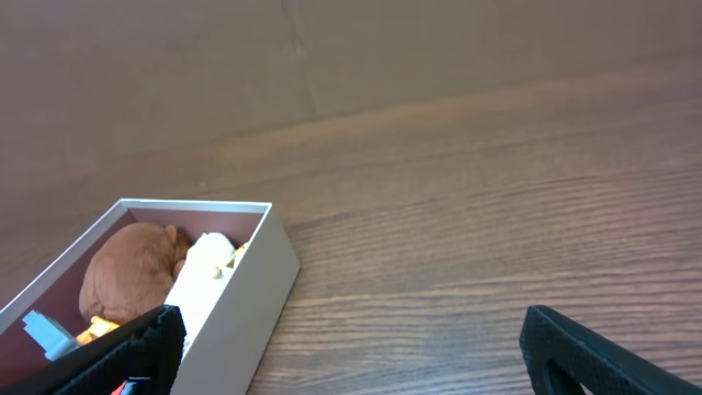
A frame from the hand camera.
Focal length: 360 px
What is the projected distance from the fingertips to the box at x=223, y=354 along the approach direction?
a. 19.5 cm b. 11.4 cm
=> b
The gripper must shift which way to line up with the box at x=223, y=354, left or right?
a. left b. right
=> a
How far is the brown plush toy at x=135, y=267 from me, looking through this camera?
a. 277.8 cm b. 32.2 cm c. 66.1 cm d. 135.5 cm
=> b
tell me up or down in the wrist image to point at the box at x=223, y=354
a. up b. down
=> b
What lateral correction lines the TCP up with the brown plush toy at x=135, y=267?
a. left: 19.5 cm b. right: 19.5 cm
=> a
